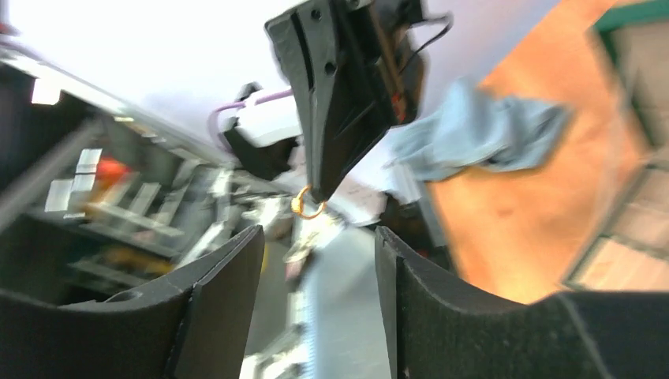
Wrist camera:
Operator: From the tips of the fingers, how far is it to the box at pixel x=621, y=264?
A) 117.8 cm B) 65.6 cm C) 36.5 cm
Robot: C)
